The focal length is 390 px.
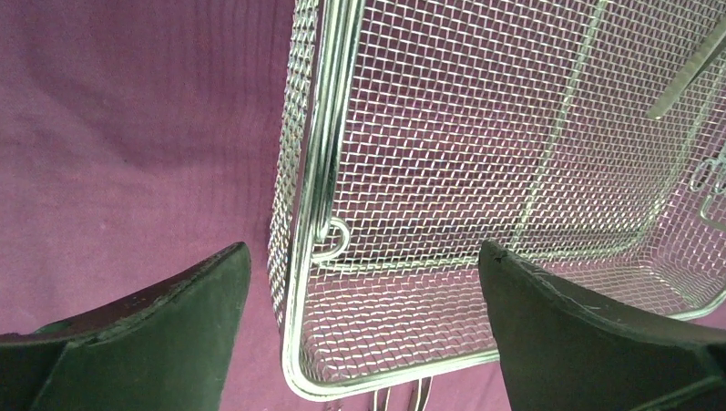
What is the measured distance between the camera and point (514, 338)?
11.3cm

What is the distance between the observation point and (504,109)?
0.22m

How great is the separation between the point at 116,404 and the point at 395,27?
0.17m

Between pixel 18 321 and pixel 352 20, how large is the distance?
7.27 inches

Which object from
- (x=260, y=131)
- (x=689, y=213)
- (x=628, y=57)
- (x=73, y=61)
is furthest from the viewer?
(x=689, y=213)

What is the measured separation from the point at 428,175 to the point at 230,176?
105 millimetres

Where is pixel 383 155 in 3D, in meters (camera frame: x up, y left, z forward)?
(0.026, -0.011, 0.202)

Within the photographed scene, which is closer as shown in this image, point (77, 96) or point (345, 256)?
point (77, 96)

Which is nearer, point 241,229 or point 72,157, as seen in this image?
point 72,157

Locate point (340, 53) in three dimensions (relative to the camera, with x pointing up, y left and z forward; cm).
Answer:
(4.1, 0.6, 10.4)

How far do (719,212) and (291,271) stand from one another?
37.3cm

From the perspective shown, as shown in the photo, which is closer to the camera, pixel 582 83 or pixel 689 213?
pixel 582 83

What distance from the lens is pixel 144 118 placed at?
15.3cm

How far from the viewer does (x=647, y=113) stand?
0.27 meters

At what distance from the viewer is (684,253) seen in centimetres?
32.6

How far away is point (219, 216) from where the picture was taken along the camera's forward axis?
0.18 meters

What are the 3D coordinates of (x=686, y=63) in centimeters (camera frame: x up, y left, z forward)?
(9.9, -22.5, 26.6)

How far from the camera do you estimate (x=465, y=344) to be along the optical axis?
0.20 metres

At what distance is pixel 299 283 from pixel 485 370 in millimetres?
258

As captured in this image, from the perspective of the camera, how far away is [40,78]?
0.14 metres

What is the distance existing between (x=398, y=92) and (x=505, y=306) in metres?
0.11

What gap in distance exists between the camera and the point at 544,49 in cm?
21.4

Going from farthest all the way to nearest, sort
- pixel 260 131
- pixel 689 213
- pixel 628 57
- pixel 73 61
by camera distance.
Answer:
1. pixel 689 213
2. pixel 628 57
3. pixel 260 131
4. pixel 73 61
